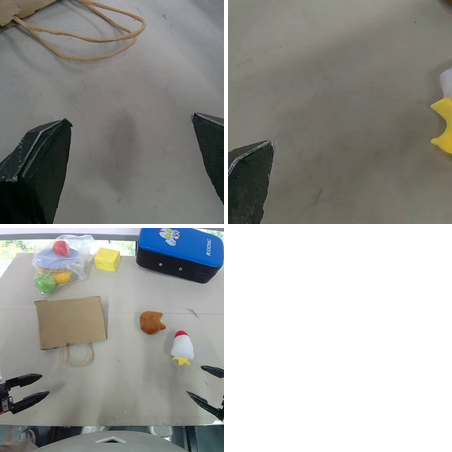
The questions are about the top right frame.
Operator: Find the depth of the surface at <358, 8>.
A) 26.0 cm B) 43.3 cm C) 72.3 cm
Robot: A
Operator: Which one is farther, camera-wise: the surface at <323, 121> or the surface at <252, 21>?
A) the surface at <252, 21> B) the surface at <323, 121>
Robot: A
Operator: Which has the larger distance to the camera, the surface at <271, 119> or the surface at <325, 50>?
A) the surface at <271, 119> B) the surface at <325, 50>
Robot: B
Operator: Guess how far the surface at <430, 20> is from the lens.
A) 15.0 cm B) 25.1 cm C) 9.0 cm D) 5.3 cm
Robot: B
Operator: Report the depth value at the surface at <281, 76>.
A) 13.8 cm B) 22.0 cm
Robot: B
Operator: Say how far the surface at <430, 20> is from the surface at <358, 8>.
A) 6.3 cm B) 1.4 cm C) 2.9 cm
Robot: A
